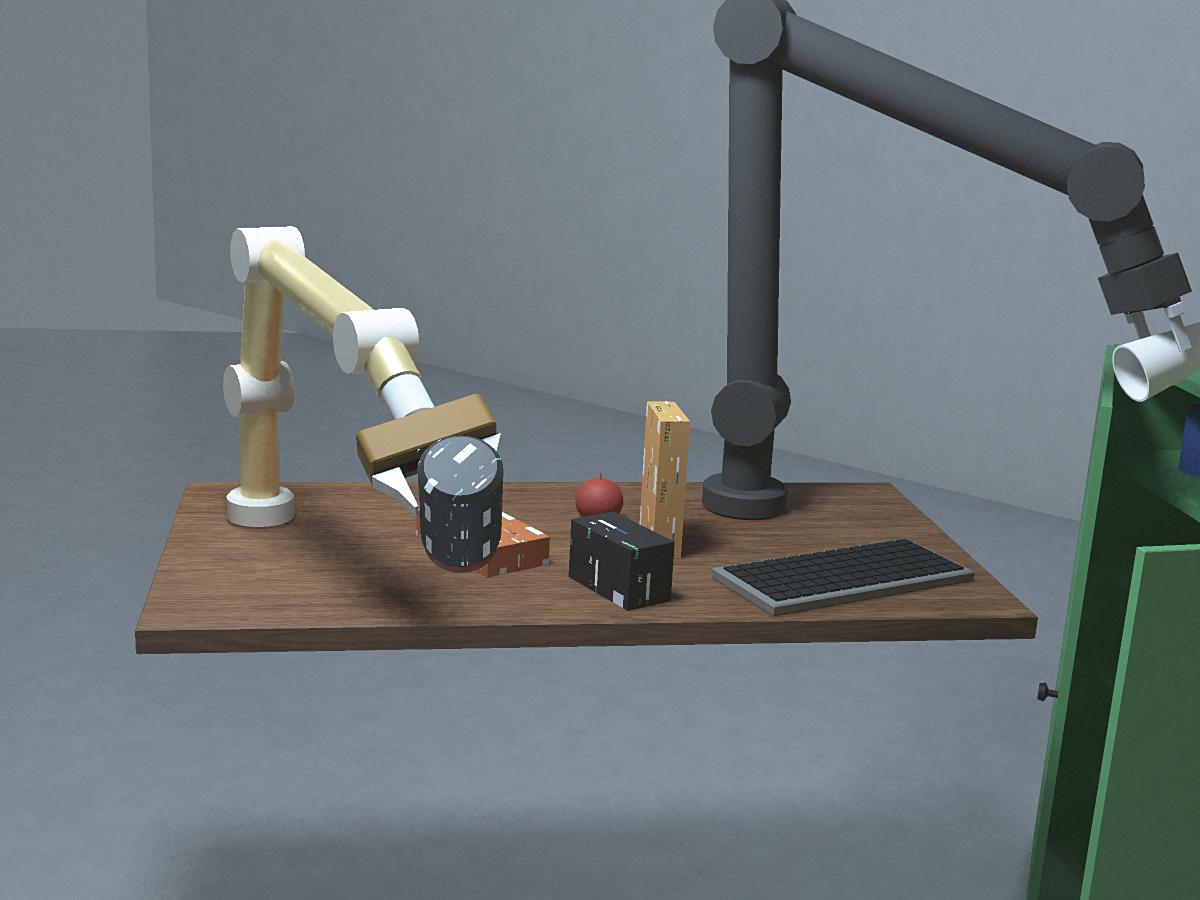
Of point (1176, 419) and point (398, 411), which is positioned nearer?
point (398, 411)

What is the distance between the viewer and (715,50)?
15.768 ft

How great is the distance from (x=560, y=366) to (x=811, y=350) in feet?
3.444

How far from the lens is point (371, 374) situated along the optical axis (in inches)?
60.75

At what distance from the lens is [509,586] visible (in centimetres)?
175.1

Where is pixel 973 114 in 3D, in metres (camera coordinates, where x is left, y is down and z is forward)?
(-0.457, -0.410, 1.826)

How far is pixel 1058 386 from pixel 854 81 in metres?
2.689

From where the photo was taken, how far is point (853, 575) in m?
1.796

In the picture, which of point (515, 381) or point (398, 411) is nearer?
point (398, 411)

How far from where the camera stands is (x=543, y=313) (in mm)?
5457

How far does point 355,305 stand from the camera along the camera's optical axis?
160.4 cm

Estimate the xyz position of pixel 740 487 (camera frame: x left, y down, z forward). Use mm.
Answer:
(-192, 51, 2038)

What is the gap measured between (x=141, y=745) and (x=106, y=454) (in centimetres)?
191.7

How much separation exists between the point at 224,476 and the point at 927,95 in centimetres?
299.5

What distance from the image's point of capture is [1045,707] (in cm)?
315.3

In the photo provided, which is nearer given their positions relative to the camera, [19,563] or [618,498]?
[618,498]

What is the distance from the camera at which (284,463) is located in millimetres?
4527
